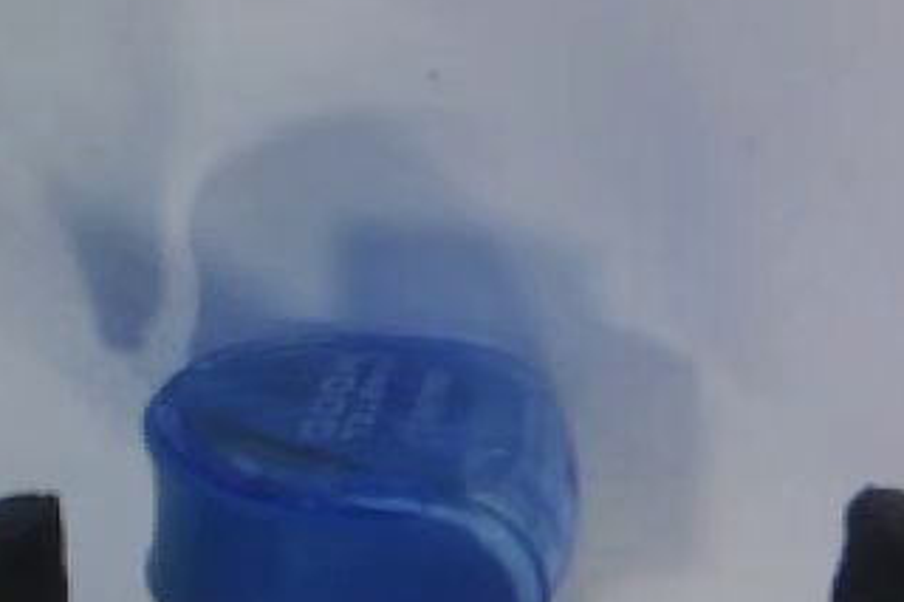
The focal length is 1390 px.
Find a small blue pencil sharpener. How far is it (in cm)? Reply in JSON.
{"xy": [368, 496], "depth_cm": 11.2}
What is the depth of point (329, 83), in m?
0.135
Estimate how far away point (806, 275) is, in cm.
13.9
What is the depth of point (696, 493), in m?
0.147
